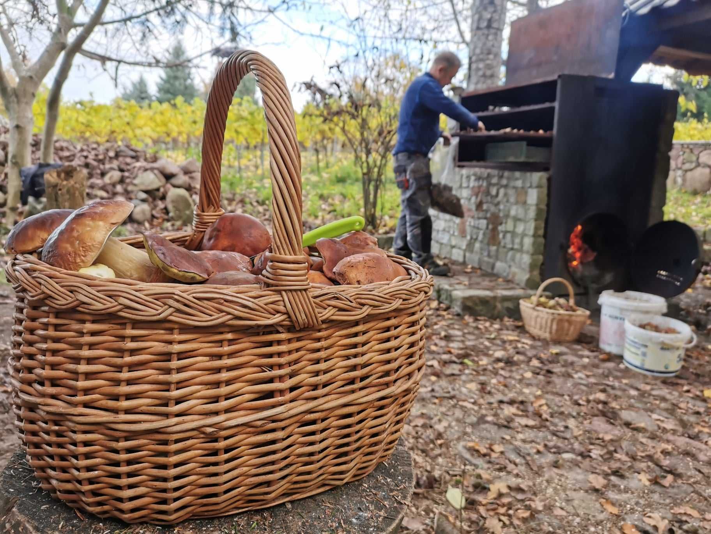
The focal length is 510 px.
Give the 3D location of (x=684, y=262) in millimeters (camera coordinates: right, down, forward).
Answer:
(3115, -39, 4809)

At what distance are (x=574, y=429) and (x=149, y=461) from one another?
8.43ft

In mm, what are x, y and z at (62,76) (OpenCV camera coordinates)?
(-3966, -2575, 6871)

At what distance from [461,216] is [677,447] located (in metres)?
3.30

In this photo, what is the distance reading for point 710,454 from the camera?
8.59 feet

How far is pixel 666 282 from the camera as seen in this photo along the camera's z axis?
497cm

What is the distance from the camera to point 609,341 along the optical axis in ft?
13.4

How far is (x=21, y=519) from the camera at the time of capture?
980 millimetres

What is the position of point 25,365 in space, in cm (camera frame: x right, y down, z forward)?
(-60, 18, 93)

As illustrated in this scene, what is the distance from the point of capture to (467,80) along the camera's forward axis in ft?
24.7

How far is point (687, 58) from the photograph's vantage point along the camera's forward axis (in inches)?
217

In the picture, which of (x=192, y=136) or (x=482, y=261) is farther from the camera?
(x=192, y=136)

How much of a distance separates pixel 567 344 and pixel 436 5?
9.02 metres

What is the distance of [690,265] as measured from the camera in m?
4.73

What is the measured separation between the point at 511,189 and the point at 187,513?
4944mm

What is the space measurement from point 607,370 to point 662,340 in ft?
1.39

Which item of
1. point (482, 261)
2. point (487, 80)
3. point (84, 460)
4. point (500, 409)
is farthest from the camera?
point (487, 80)

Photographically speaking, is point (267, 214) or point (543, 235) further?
point (267, 214)

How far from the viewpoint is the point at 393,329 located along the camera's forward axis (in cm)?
110

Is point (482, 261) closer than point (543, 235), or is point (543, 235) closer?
point (543, 235)

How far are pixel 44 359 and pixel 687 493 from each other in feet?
8.65

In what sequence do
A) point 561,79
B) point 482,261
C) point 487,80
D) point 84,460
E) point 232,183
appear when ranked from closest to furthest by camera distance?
point 84,460 → point 561,79 → point 482,261 → point 487,80 → point 232,183

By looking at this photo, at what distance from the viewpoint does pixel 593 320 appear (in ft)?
16.5
